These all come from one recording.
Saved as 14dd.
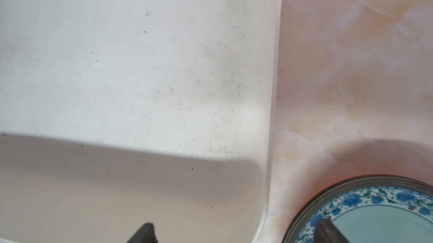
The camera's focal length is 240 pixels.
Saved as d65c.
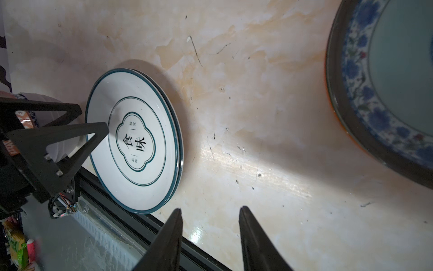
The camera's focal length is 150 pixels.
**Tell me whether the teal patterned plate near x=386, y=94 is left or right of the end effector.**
It's right for the teal patterned plate near x=386, y=94.

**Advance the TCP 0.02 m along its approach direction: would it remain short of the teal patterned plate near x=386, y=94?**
Yes.

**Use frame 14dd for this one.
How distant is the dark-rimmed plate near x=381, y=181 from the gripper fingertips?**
0.124 m in a straight line.

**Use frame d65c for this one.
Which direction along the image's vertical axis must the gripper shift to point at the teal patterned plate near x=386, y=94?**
Go up to aim at the teal patterned plate near x=386, y=94.

